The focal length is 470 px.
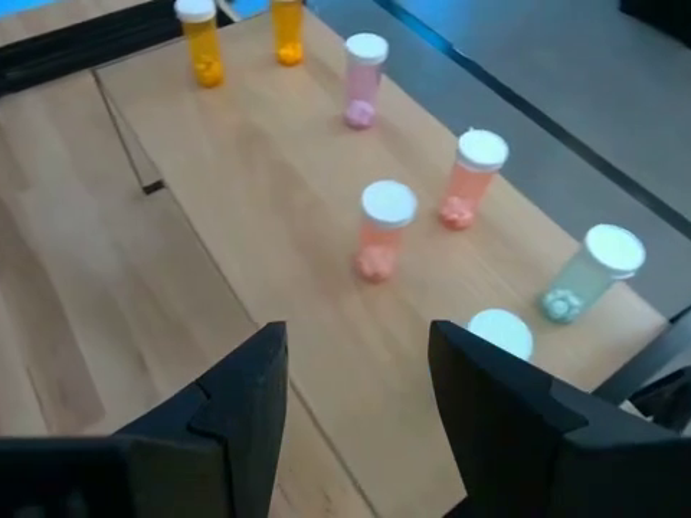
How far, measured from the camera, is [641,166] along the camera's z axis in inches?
68.75

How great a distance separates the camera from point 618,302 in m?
0.277

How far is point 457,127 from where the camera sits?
1.806m

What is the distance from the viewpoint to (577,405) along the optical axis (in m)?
0.067

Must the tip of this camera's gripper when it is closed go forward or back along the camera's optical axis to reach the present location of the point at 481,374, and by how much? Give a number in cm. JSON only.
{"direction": "back", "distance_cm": 3.0}

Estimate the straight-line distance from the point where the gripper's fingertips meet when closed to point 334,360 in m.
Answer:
0.143

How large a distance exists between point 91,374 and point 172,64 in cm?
26.8

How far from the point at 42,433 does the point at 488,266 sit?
1.171ft

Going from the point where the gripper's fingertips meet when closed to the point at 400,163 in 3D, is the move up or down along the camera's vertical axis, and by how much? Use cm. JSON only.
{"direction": "up", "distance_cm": 8.5}

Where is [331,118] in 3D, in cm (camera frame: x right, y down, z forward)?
(-1.1, -10.5, 35.0)

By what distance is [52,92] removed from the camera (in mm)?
564

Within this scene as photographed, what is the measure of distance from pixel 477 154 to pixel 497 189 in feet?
0.250

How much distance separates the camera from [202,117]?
343 millimetres

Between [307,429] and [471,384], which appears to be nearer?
[471,384]

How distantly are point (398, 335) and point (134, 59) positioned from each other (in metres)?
0.314

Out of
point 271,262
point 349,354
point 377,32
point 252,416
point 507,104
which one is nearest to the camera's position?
point 252,416

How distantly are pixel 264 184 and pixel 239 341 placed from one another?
161 millimetres

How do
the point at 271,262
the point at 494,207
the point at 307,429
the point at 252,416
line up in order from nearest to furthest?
the point at 252,416, the point at 271,262, the point at 494,207, the point at 307,429

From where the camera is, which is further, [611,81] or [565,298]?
[611,81]

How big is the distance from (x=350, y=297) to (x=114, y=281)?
0.273 meters

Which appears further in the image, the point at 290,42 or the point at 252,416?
the point at 290,42

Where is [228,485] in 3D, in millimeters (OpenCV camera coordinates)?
(-15, 30, 60)

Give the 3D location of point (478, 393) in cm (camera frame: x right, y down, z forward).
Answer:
(2.3, 2.3, 8.1)

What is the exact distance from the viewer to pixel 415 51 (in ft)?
6.766

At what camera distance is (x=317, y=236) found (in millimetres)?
291

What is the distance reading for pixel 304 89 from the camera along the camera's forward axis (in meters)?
0.365

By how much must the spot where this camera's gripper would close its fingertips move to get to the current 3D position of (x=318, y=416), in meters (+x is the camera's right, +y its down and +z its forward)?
(-0.018, 0.060, 0.121)
